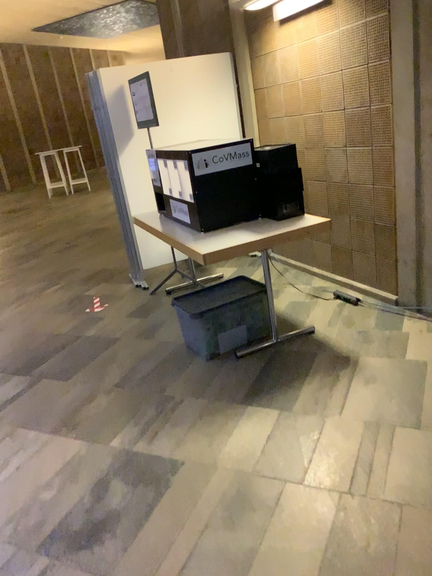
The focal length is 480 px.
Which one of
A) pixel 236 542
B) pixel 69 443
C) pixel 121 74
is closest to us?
pixel 236 542

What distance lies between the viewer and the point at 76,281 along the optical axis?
16.4 ft

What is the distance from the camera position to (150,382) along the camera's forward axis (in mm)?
2824

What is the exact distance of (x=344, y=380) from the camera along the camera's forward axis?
8.32 feet

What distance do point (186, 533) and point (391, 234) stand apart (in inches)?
89.3

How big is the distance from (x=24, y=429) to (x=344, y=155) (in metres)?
2.72

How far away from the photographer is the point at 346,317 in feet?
10.6

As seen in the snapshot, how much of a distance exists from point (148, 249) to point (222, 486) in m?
3.02

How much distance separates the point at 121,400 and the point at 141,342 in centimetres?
74

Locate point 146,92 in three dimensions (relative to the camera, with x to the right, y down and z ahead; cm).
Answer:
(-56, -155, 389)

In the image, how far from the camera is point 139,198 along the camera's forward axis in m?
4.25

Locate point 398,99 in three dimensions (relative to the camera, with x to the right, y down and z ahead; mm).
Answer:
(1072, -1068, 2785)

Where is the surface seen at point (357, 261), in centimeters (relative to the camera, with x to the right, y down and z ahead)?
(109, -16, 362)

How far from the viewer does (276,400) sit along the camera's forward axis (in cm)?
246

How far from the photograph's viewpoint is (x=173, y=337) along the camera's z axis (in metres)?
3.38

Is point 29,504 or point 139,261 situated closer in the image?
point 29,504

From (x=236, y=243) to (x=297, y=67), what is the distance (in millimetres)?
1732

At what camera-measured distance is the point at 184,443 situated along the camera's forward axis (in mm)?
2256

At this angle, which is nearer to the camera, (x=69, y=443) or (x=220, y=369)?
(x=69, y=443)

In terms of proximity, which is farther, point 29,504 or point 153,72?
point 153,72

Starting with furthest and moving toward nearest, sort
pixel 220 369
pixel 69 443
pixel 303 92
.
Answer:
pixel 303 92, pixel 220 369, pixel 69 443

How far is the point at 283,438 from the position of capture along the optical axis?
2170mm

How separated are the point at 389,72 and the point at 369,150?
51 centimetres
